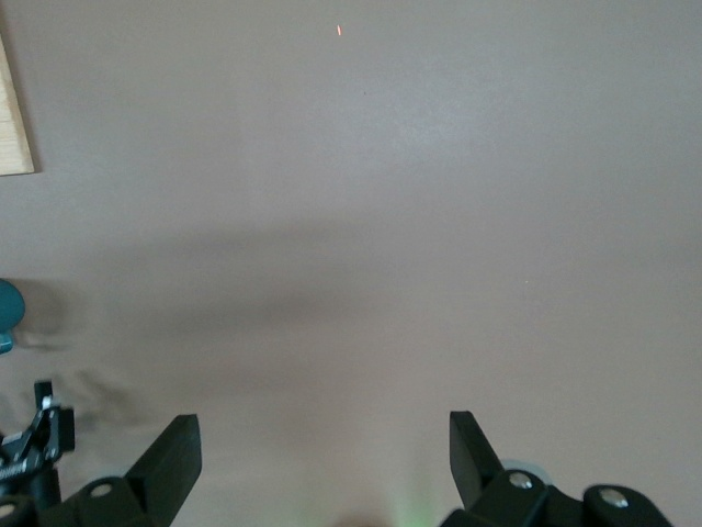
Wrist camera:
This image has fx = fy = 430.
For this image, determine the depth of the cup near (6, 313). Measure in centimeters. About 55.8 cm.
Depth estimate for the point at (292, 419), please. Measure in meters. About 0.639 m.
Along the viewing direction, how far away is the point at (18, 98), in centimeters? About 53.1 cm.
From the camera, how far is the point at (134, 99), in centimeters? About 53.2 cm.
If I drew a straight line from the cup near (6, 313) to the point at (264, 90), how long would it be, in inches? About 17.8 in.
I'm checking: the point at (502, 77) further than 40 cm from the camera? Yep.
